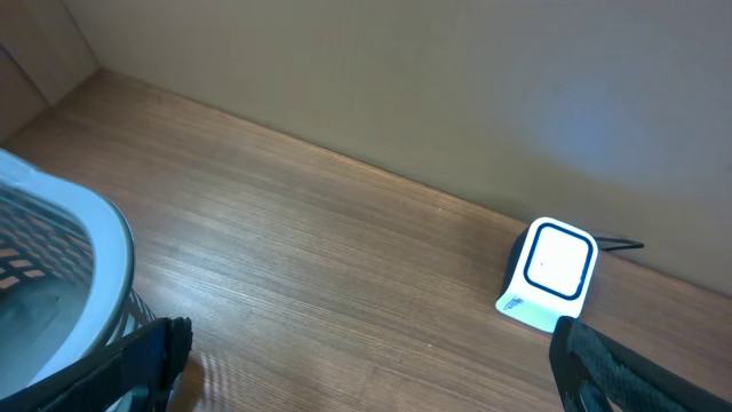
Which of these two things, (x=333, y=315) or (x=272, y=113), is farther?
(x=272, y=113)

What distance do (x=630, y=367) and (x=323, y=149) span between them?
576 millimetres

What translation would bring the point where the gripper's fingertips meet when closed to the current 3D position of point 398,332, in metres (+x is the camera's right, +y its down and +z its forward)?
(0.042, 0.126, 0.376)

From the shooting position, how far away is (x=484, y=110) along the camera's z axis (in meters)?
0.456

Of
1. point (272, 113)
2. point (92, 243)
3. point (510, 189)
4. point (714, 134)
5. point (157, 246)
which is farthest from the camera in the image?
point (272, 113)

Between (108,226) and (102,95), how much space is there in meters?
0.558

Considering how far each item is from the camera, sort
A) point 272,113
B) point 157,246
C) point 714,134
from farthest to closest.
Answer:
point 272,113 → point 157,246 → point 714,134

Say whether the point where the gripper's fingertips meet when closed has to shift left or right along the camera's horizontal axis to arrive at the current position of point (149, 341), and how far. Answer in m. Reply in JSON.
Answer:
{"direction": "left", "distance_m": 0.048}

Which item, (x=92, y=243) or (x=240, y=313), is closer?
(x=92, y=243)

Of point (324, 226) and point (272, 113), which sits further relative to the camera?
point (272, 113)

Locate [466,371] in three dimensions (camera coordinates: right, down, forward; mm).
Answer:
(123, 203, 455)

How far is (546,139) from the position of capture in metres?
0.455

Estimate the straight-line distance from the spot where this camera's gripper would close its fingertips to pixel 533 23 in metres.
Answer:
0.375

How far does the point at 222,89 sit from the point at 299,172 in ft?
0.617

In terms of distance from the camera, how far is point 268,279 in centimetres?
49.0

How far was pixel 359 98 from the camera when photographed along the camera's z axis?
514mm

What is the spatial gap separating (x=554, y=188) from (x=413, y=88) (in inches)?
9.45

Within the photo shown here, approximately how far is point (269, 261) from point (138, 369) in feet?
1.429

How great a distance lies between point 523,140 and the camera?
469 millimetres

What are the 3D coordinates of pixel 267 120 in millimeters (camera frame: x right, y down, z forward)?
(-167, -145, 624)

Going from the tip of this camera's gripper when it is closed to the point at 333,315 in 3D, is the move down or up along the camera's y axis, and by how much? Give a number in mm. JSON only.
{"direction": "down", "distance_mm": 105}

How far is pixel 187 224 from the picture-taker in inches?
20.51

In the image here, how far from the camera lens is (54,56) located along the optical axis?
0.584 m

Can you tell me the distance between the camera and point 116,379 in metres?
0.072

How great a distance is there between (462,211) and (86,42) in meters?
0.691

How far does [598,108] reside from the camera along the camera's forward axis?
0.399 metres

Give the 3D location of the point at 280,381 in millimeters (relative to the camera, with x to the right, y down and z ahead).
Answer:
(-99, 203, 428)
